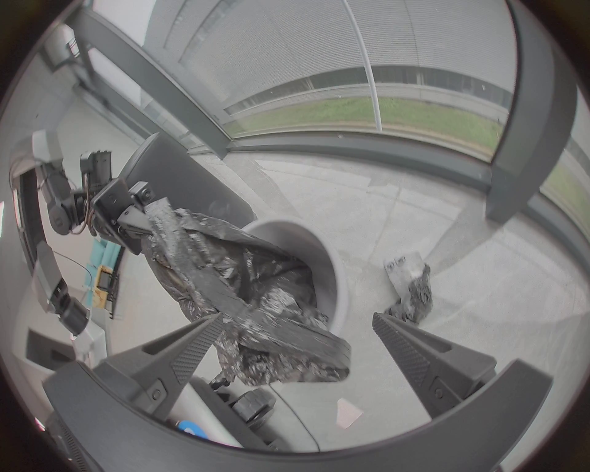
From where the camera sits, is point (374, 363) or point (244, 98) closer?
point (374, 363)

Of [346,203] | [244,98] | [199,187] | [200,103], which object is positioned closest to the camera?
[199,187]

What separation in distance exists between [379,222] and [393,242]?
0.229ft

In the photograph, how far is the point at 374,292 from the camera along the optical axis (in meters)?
0.346

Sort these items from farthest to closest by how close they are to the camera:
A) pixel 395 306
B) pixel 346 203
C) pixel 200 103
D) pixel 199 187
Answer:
pixel 200 103
pixel 346 203
pixel 199 187
pixel 395 306

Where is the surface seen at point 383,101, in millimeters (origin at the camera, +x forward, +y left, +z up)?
(338, -259, 394)

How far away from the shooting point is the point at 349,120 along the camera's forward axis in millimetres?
474

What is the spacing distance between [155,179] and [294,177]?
0.484 meters

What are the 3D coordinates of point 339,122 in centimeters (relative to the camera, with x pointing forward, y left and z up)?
(50.4, -16.7, 42.5)

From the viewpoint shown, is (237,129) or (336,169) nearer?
(336,169)

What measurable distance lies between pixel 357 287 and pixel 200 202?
1.480ft

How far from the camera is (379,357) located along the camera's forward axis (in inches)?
11.07

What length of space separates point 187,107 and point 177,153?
82.1 centimetres

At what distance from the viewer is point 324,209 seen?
19.73 inches

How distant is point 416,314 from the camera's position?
235mm

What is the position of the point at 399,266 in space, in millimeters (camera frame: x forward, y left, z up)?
(288, -215, -61)

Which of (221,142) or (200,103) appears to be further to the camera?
(221,142)

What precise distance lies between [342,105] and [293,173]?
0.318m

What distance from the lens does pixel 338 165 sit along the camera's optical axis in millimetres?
543

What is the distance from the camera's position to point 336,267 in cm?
17.7

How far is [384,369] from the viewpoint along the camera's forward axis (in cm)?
26.4

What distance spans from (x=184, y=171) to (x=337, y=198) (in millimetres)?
447

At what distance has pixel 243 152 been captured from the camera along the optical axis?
96.0 centimetres
